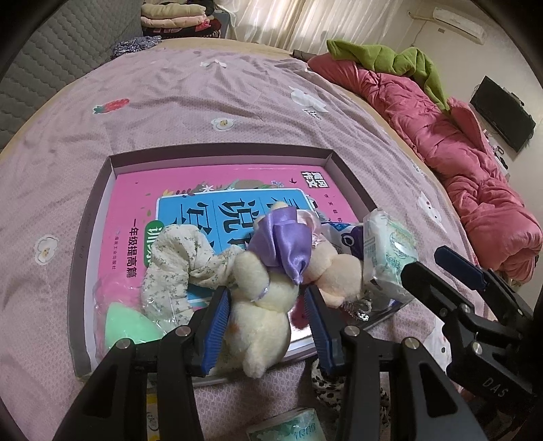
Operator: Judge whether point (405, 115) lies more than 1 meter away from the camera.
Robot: nope
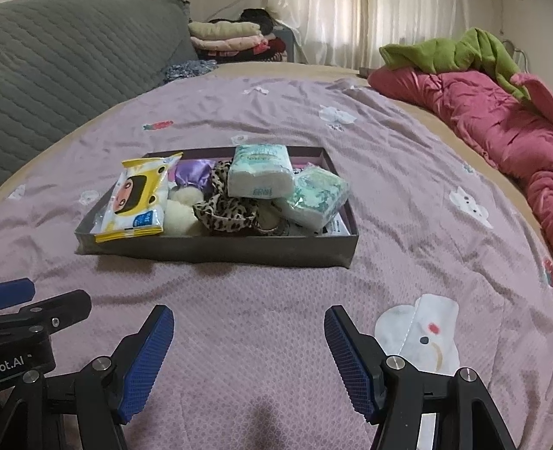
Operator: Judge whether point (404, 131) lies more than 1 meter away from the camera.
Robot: nope
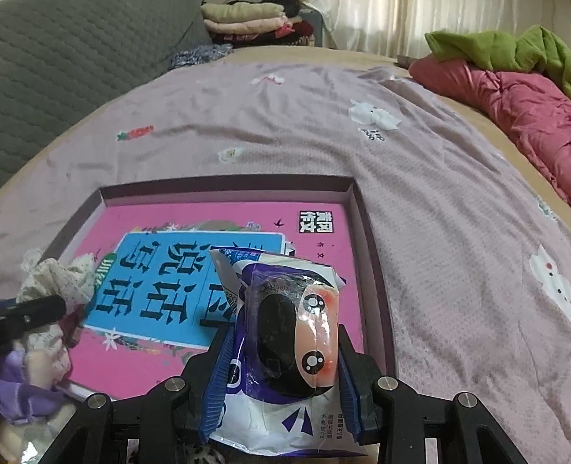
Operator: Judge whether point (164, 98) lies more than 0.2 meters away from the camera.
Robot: yep
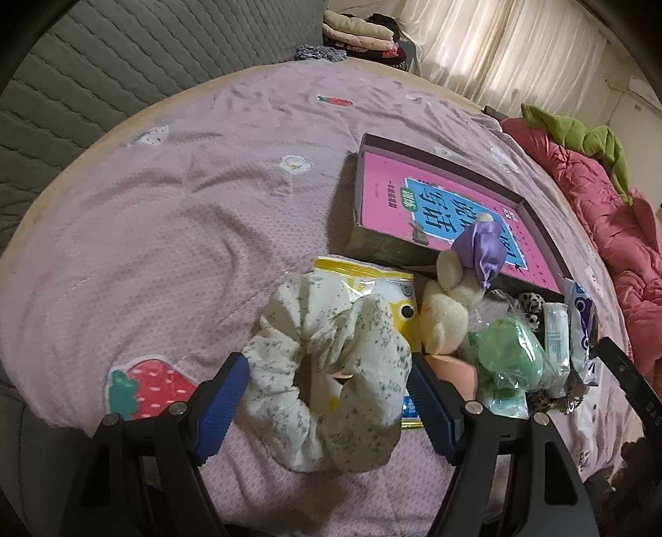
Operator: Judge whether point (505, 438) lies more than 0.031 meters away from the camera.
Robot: yep
